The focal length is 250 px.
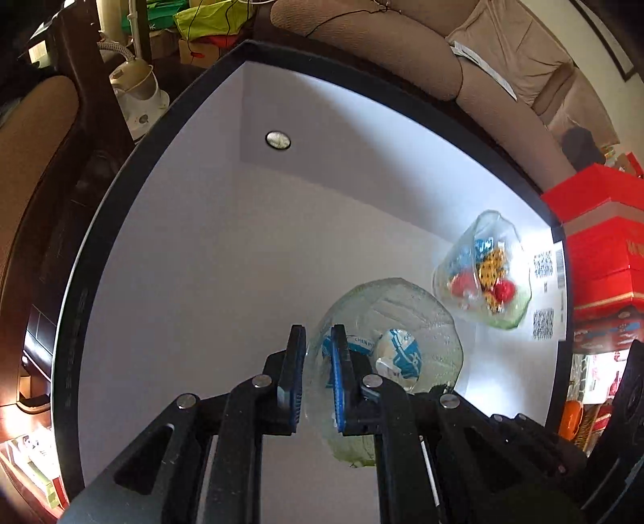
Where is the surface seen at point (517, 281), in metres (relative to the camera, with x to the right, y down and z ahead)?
(0.180, 0.011, 0.177)

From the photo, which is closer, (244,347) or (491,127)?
(244,347)

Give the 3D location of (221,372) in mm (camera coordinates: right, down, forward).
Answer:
(-68, 70, 151)

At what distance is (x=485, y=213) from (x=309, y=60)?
6.54 inches

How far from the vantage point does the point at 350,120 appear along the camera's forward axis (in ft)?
0.44

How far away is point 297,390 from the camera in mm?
80

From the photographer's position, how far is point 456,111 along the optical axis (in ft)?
1.91

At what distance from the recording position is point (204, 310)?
0.16 metres

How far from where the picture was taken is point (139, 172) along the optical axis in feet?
0.21

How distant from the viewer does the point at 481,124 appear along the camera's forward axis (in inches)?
22.87

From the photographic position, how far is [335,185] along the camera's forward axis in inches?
7.85

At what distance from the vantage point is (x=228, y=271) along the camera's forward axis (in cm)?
16.8

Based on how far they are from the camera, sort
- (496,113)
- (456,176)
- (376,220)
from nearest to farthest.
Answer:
(456,176)
(376,220)
(496,113)

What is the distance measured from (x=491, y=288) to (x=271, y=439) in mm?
211

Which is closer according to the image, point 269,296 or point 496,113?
point 269,296

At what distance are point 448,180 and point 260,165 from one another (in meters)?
0.15
